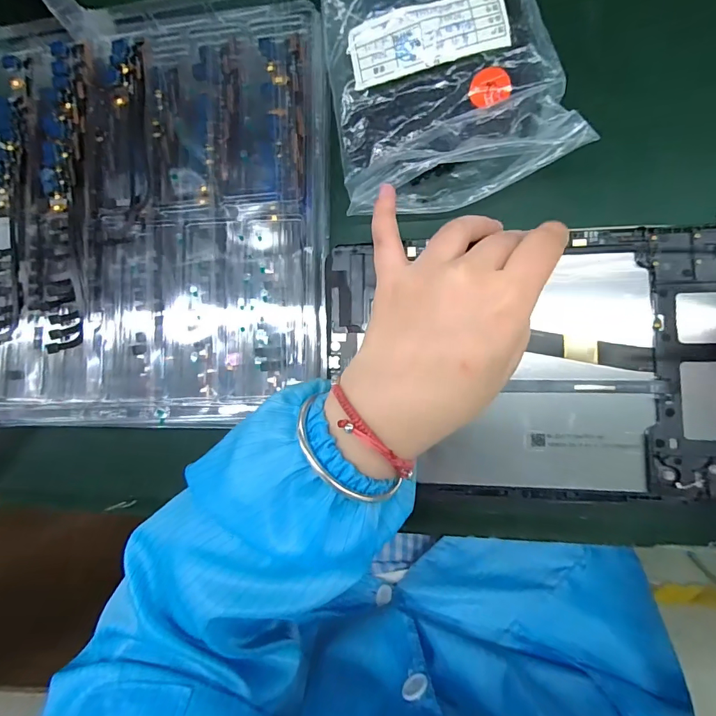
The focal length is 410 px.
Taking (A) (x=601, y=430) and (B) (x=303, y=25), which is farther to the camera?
(B) (x=303, y=25)

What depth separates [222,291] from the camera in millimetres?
255

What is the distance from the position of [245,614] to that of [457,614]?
23.6 centimetres

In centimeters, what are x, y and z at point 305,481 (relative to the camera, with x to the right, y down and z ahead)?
(-2.4, 5.5, 18.7)

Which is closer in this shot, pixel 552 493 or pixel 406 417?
pixel 406 417

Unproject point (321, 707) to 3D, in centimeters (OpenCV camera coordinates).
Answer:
(-2.3, 21.7, 26.3)

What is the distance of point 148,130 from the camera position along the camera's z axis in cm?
26.4

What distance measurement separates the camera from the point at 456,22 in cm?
24.1

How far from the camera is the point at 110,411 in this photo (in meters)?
0.248

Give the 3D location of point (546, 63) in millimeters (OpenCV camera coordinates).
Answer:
(115, -180, 246)

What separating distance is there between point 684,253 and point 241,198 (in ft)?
0.844

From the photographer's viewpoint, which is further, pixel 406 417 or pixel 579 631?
pixel 579 631

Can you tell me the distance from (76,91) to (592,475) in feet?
1.281

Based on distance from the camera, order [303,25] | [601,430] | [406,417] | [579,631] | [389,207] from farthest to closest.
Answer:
[579,631], [303,25], [601,430], [389,207], [406,417]

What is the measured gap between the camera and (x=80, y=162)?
259 mm

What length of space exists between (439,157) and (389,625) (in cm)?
34.7

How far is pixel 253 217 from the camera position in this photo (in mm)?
253

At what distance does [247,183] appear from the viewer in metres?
0.254

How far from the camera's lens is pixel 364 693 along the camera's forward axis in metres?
0.281

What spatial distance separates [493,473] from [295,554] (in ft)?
0.384

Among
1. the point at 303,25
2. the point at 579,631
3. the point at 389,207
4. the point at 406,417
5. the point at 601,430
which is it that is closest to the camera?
the point at 406,417

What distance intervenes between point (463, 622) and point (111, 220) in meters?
0.415

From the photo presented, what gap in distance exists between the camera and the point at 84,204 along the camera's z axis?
0.839ft
